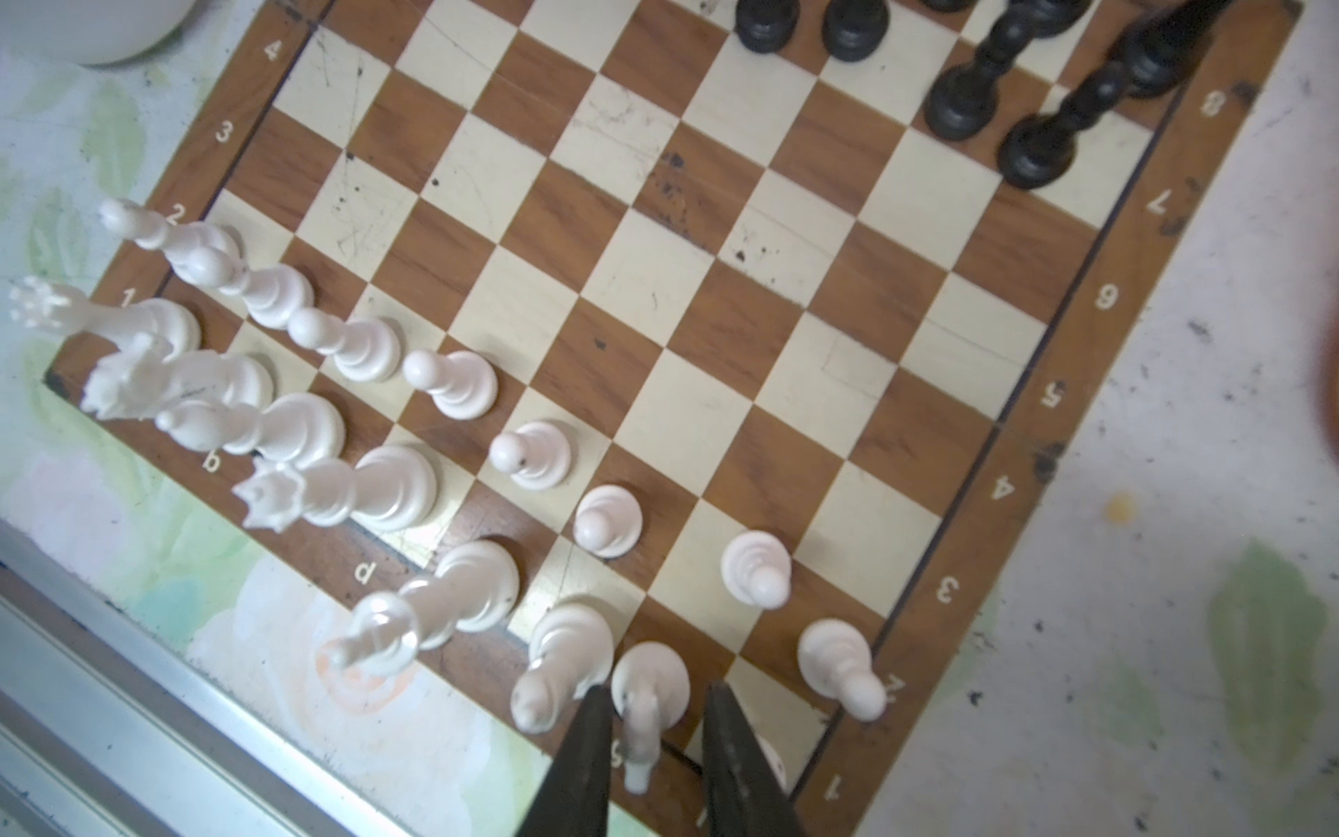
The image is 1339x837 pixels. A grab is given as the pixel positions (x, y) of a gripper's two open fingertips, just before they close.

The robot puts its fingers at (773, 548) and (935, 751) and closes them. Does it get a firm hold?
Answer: No

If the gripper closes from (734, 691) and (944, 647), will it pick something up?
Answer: Yes

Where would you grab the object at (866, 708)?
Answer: [[773, 710], [892, 603]]

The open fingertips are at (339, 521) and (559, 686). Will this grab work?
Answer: Yes

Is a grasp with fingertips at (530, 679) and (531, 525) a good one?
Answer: No

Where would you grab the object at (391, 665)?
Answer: [[395, 552], [499, 651]]

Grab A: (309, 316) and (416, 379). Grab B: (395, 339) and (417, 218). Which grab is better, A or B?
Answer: A

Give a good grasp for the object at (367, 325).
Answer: [[361, 408], [377, 284]]

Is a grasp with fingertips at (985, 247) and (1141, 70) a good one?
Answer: Yes

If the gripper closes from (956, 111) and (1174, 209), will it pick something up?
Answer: No

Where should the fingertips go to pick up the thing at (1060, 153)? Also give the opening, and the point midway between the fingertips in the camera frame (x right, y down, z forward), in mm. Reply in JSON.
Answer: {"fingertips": [[1009, 191], [1105, 129]], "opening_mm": 25, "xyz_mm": [92, -61, 108]}

